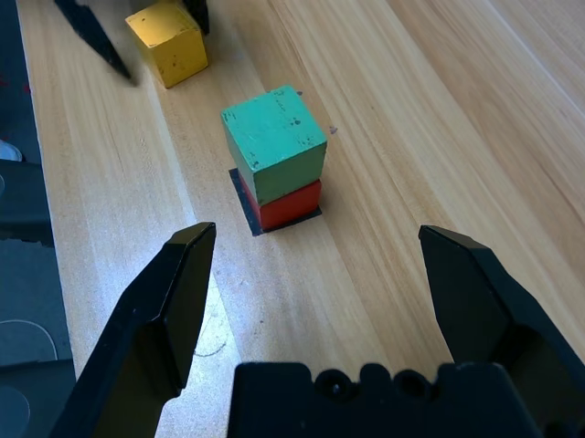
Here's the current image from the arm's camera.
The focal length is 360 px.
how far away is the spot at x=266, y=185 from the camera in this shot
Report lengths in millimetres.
188 millimetres
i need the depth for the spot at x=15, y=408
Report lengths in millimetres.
285 millimetres
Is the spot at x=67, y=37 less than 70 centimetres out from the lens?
Yes
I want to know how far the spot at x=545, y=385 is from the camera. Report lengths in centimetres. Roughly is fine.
7 centimetres
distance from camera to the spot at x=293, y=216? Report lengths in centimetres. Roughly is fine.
24 centimetres
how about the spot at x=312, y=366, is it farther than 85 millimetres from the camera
Yes
